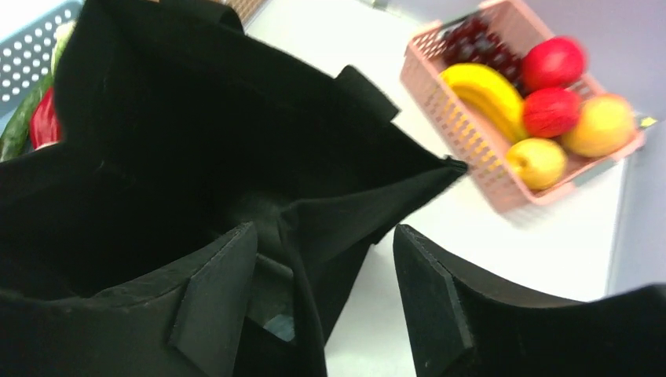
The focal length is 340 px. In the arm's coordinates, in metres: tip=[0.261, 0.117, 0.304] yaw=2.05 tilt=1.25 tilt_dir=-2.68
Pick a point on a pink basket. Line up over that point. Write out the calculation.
Pink basket: at (477, 144)
Where the gripper would land: (308, 290)
Gap right in the picture ≈ 0.219 m
Gap up in the picture ≈ 0.184 m
Picture right, in the arm's axes = (cos(yaw), sin(yaw)) = (cos(2.05), sin(2.05)) = (-0.461, 0.887)
Picture up, in the arm's axes = (-sin(yaw), cos(yaw)) = (-0.887, -0.461)
Move = gap right · picture right + gap up · picture up = 0.219 · (-0.461, 0.887) + 0.184 · (-0.887, -0.461) = (-0.264, 0.109) m
New position = tip + move = (0.261, 0.117) + (-0.264, 0.109) = (-0.003, 0.226) m
Distance to move = √((-0.264)² + 0.109²) = 0.286 m
Lined up already (within 0.02 m)? 0.286 ≥ 0.02, so no
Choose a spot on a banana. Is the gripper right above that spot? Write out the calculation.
Banana: at (475, 82)
Where the gripper would land: (308, 290)
Gap right in the picture ≈ 0.230 m
Gap up in the picture ≈ 0.284 m
Picture right, in the arm's axes = (cos(yaw), sin(yaw)) = (cos(2.05), sin(2.05)) = (-0.461, 0.887)
Picture up, in the arm's axes = (-sin(yaw), cos(yaw)) = (-0.887, -0.461)
Move = gap right · picture right + gap up · picture up = 0.230 · (-0.461, 0.887) + 0.284 · (-0.887, -0.461) = (-0.358, 0.073) m
New position = tip + move = (0.261, 0.117) + (-0.358, 0.073) = (-0.097, 0.190) m
Distance to move = √((-0.358)² + 0.073²) = 0.365 m
Lined up (within 0.02 m)? 0.365 ≥ 0.02, so no
